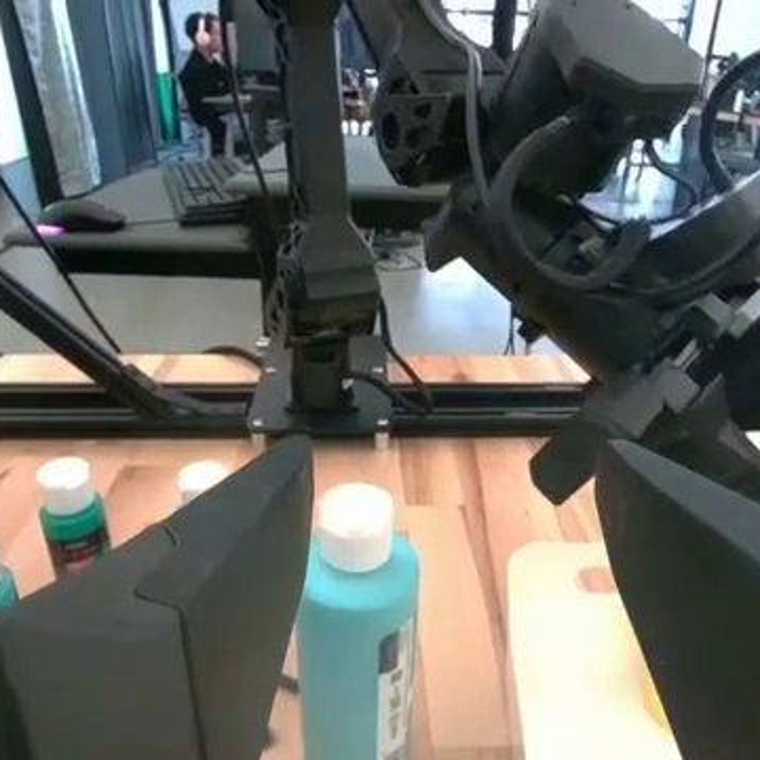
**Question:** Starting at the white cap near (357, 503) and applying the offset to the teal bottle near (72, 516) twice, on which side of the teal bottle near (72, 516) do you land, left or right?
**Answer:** left

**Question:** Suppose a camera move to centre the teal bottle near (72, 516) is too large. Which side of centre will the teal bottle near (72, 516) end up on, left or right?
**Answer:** right

